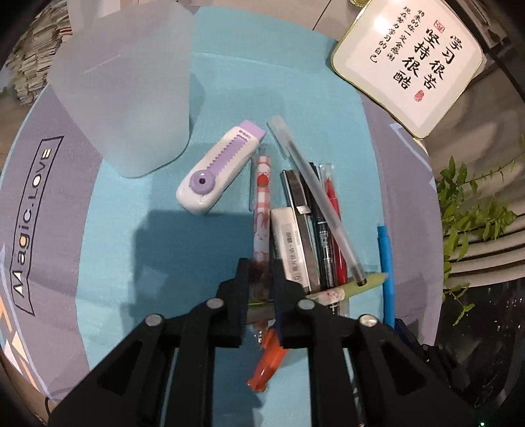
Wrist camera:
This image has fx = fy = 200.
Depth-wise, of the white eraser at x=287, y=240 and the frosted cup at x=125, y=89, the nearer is the frosted cup.
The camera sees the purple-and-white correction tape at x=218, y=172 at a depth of 12 cm.
